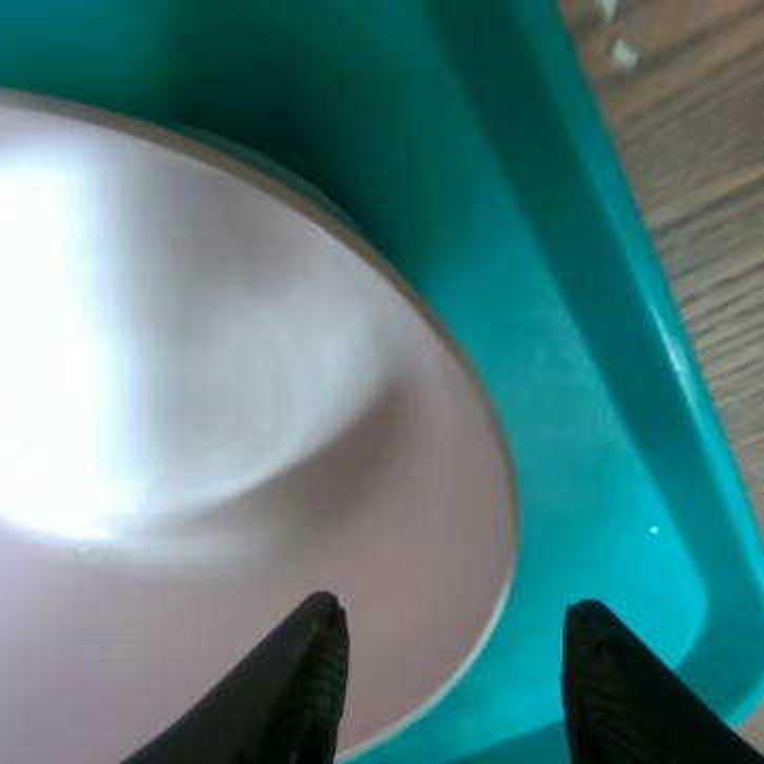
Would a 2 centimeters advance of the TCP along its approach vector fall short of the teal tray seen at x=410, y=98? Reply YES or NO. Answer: YES
